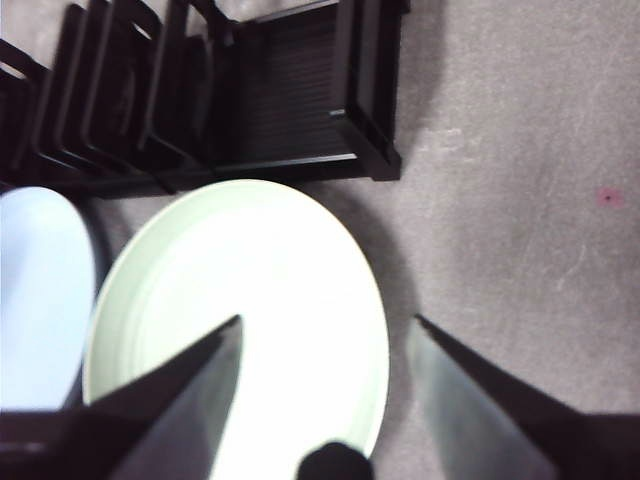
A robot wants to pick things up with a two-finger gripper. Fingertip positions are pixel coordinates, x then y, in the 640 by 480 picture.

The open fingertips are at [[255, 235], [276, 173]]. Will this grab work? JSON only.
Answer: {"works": true}

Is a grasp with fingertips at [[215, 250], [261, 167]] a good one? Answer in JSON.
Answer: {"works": false, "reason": "blocked"}

